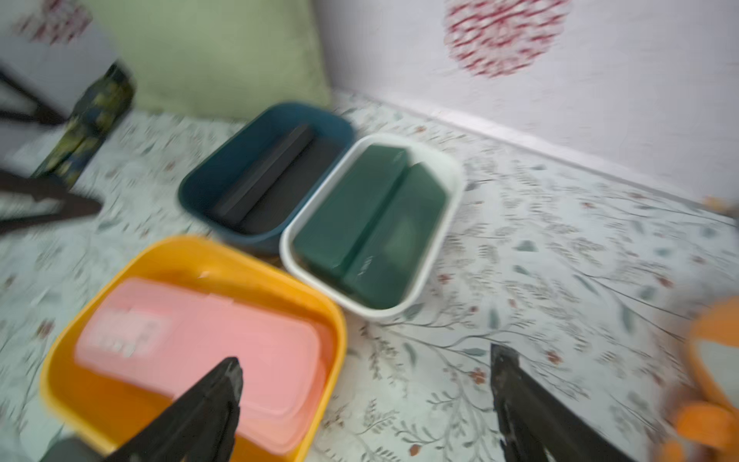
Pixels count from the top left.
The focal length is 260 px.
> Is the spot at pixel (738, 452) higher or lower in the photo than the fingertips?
lower
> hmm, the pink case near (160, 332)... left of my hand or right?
left
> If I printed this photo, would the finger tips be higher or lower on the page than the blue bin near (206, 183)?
lower
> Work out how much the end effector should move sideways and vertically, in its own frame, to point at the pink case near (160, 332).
19.6 cm left, then 10.4 cm down
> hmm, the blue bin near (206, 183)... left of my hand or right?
left
